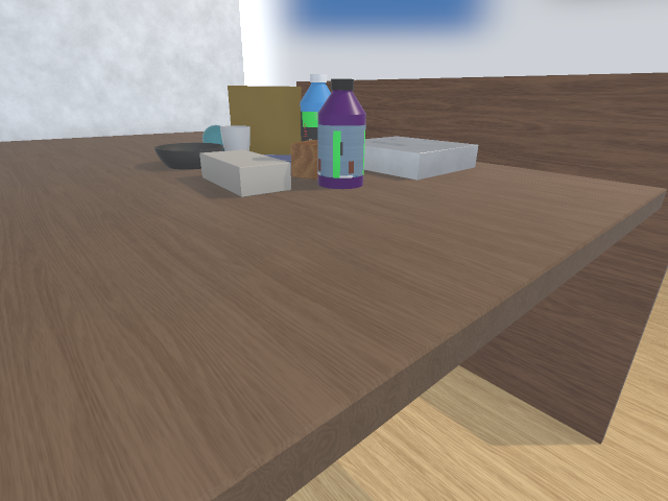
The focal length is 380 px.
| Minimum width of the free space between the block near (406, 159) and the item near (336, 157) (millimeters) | 76mm |
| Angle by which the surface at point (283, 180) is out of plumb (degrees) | 0 degrees |
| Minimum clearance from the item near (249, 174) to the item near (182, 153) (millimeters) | 59mm |
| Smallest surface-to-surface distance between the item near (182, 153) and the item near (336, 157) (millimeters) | 202mm |
